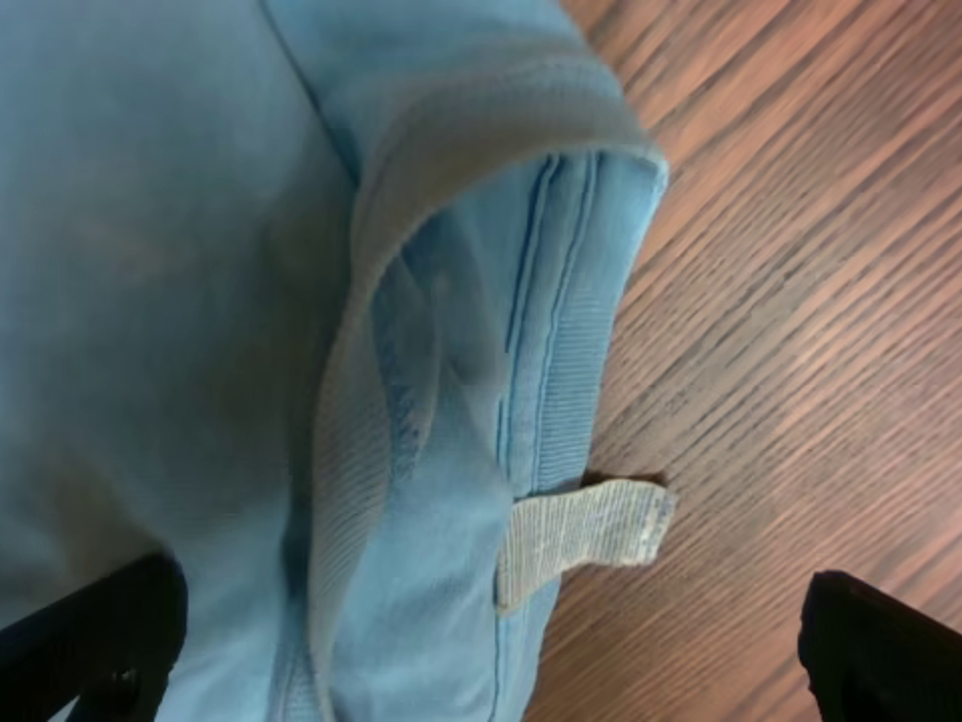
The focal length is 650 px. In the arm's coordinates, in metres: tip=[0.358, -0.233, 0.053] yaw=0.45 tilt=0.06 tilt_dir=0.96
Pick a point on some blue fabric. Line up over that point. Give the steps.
Blue fabric: pixel (247, 223)
Spot straight below the gripper: (482, 451)
Error right in the image ≈ -0.039 m
Error up in the image ≈ 0.046 m
Image right, in the arm's axes = (cos(yaw), sin(yaw)) = (cos(0.45), sin(0.45)) = (0.900, 0.435)
Image up, in the arm's axes = (-sin(yaw), cos(yaw)) = (-0.435, 0.900)
Move = error right * image right + error up * image up = -0.039 * (0.900, 0.435) + 0.046 * (-0.435, 0.900) = (-0.055, 0.024) m
Target = tip + move = (0.358, -0.233) + (-0.055, 0.024) = (0.303, -0.209) m
Distance to move = sqrt((-0.055)^2 + 0.024^2) = 0.060 m
Lined up before the move (within 0.02 m)? 0.060 >= 0.02, so no
